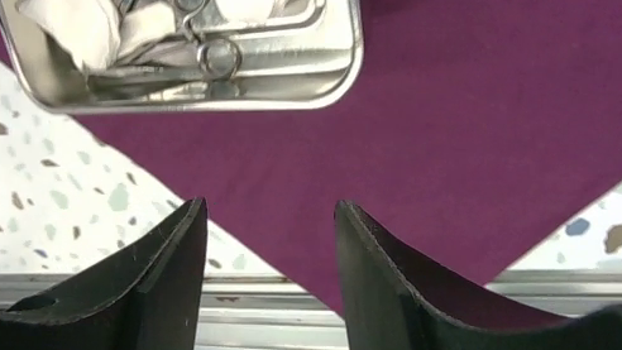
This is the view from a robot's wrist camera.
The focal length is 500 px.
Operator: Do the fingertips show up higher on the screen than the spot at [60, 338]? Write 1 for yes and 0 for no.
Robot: 1
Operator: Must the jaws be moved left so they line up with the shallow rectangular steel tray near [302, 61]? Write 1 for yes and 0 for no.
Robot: 0
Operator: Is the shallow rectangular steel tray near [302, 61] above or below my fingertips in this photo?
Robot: above
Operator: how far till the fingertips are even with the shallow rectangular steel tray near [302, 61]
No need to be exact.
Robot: 0.14 meters
